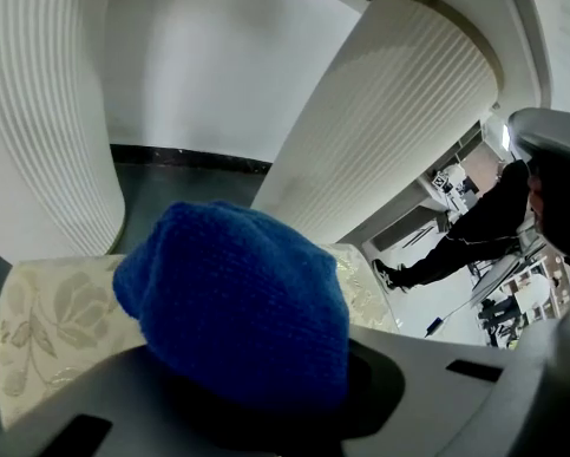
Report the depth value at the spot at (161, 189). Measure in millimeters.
573mm

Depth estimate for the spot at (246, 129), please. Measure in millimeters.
629mm

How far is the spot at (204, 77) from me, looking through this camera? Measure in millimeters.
419mm

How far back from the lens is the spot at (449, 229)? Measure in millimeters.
933mm

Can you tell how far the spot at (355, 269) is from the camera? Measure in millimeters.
169mm

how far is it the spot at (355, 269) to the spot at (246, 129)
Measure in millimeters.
666mm

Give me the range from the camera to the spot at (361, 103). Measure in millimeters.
217mm

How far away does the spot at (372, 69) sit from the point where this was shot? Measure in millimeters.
186mm

